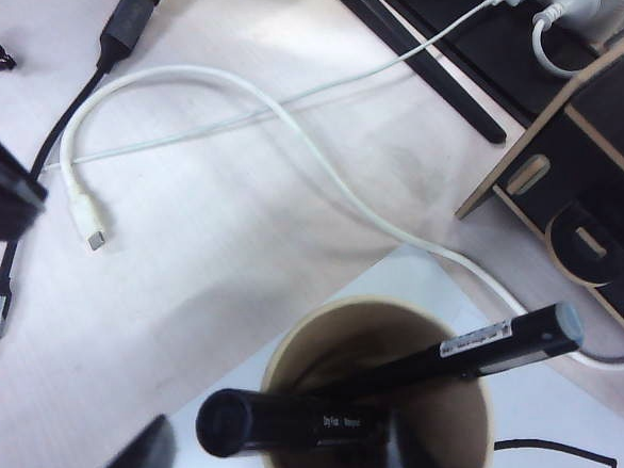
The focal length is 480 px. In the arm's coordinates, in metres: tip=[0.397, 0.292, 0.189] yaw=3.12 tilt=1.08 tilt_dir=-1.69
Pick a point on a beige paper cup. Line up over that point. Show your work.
Beige paper cup: pixel (350, 334)
Going straight down, the gripper lands at: (274, 436)
Gap right in the image ≈ 0.031 m
Gap up in the image ≈ 0.045 m
Image right, in the arm's axes = (cos(yaw), sin(yaw)) = (cos(3.12), sin(3.12)) = (-1.000, 0.022)
Image up, in the arm's axes = (-sin(yaw), cos(yaw)) = (-0.022, -1.000)
Move = gap right × image right + gap up × image up = 0.031 × (-1.000, 0.022) + 0.045 × (-0.022, -1.000) = (-0.032, -0.044) m
Target = tip + move = (0.397, 0.292) + (-0.032, -0.044) = (0.365, 0.248) m
Distance to move = √((-0.032)² + (-0.044)²) = 0.054 m
Lined up before moving (within 0.02 m)? 0.054 ≥ 0.02, so no
